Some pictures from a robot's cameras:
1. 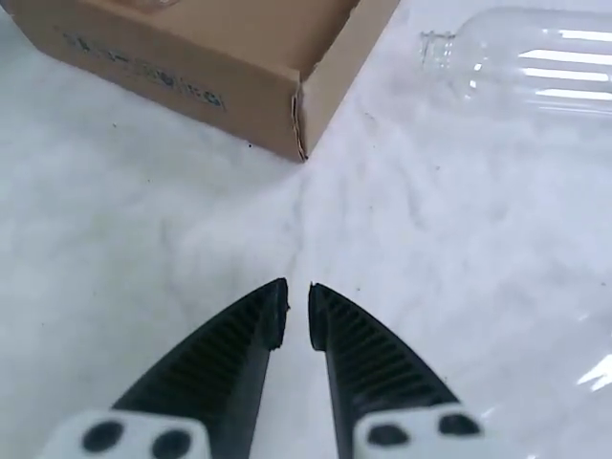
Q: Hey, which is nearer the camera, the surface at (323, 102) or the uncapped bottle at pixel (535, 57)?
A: The surface at (323, 102).
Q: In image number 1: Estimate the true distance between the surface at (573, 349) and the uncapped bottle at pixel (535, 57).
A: 0.146 metres.
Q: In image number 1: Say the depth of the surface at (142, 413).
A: 0.078 metres.
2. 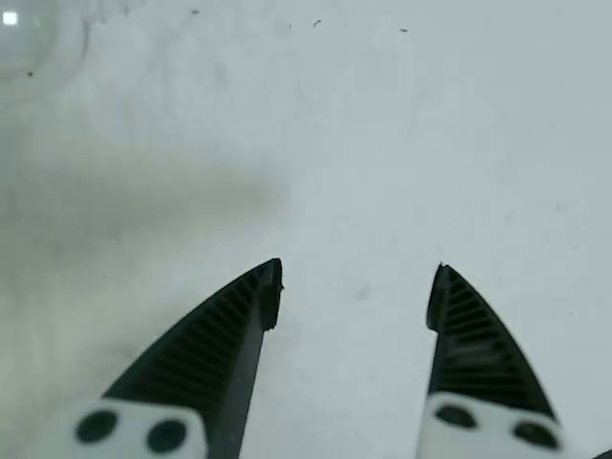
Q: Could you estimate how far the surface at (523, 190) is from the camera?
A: 0.216 metres.
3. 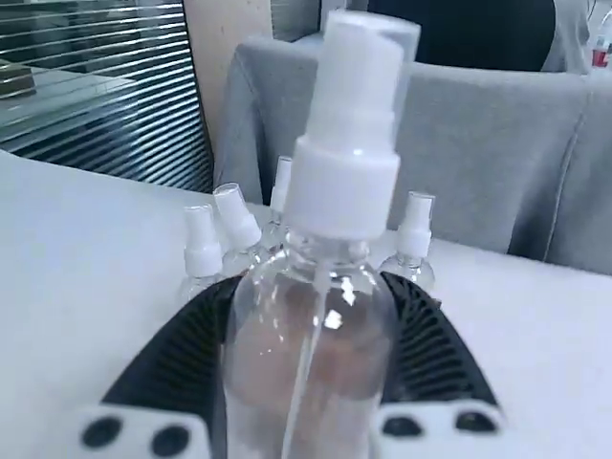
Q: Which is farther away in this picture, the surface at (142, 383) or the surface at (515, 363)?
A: The surface at (515, 363).
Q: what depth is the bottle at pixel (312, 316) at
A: 0.100 metres.
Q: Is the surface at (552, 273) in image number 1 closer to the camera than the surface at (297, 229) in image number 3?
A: No.
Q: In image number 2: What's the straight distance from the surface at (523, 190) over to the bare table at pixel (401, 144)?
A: 0.076 metres.
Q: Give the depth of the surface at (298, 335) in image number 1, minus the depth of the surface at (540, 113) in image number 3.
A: -0.266 metres.
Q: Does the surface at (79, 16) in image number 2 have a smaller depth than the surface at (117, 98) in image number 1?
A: Yes.
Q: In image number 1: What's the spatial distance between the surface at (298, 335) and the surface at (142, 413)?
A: 0.096 metres.
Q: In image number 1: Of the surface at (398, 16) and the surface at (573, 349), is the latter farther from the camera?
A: No.
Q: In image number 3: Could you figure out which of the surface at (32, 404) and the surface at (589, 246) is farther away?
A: The surface at (589, 246).
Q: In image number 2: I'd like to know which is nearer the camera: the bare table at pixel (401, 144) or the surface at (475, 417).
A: The surface at (475, 417).
